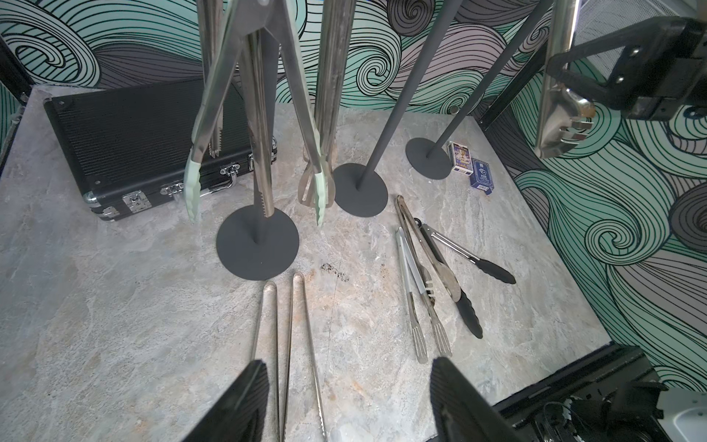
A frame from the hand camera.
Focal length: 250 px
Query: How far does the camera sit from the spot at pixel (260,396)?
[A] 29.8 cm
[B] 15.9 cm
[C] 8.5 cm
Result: C
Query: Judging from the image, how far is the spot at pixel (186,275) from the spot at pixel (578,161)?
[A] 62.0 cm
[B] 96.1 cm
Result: B
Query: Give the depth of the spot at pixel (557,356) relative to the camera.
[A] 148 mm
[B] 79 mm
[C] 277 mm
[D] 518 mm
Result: D
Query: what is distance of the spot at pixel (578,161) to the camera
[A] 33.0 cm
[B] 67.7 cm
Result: B
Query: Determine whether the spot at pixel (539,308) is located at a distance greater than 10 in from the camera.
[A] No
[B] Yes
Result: B
